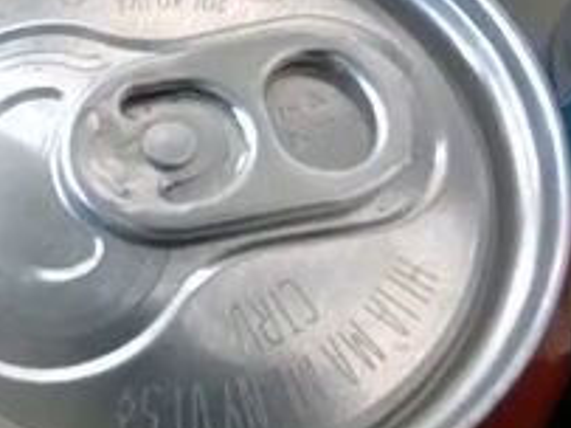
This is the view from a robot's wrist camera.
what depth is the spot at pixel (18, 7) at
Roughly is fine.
Roughly 7 centimetres from the viewpoint.
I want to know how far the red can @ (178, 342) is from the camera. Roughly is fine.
Close to 6 centimetres.
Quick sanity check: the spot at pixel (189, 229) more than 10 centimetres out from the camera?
No
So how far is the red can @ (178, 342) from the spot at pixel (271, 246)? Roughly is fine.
Straight line: 1 centimetre.
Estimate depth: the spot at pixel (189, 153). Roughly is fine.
The spot at pixel (189, 153) sits about 7 centimetres away.
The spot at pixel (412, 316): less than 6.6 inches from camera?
Yes
